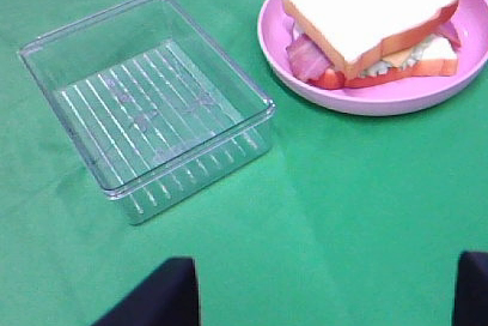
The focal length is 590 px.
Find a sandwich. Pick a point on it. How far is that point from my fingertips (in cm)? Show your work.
Where the fingertips would meet: at (322, 296), depth ≈ 12.1 cm
Sandwich: at (371, 22), depth ≈ 48.3 cm
Ahead = object depth - fingertip depth = 48.3 - 12.1 = 36.2 cm
Right of the fingertips ≈ 4.0 cm
Down from the fingertips ≈ -12.8 cm
Straight-line distance = sqrt(ahead^2 + right^2 + down^2) = sqrt(36.2^2 + 4.0^2 + (-12.8)^2) = 38.6 cm
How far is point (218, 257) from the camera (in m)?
0.41
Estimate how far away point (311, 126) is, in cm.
48.7
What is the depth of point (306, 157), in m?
0.47
